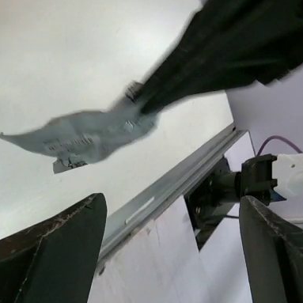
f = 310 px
Along the tool's pointing axis, how far past the tip is the packet @ (82, 137)? [inches] Leave out the unit. -> 1.4
Is the packet @ (82, 137) on the gripper's right or left side? -> left
